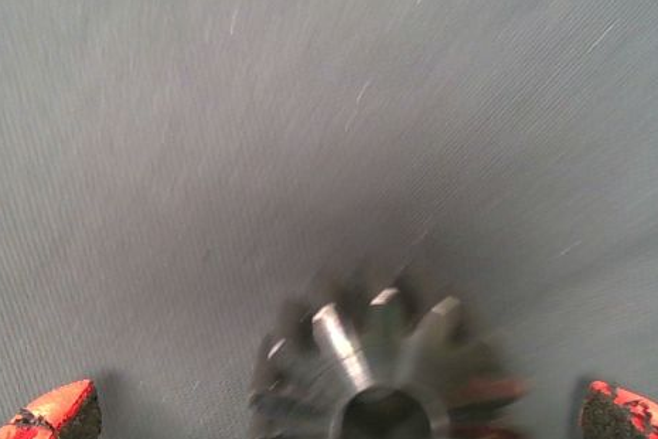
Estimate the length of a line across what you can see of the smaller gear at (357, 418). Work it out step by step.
Actual size ≈ 3.9 cm
Edge pixels: (249, 430), (514, 403)
Size in the image = √((514 - 249)² + (430 - 403)²) = 266 px
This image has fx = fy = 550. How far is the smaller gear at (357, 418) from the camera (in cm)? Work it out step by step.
Depth = focal length · actual size / size in the image = 550 · 3.9 / 266 = 8.1 cm
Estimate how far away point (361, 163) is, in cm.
9.5
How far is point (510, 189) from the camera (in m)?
0.095
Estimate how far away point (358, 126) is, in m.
0.093
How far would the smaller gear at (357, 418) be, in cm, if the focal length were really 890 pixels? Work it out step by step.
Depth = focal length · actual size / size in the image = 890 · 3.9 / 266 = 13.0 cm
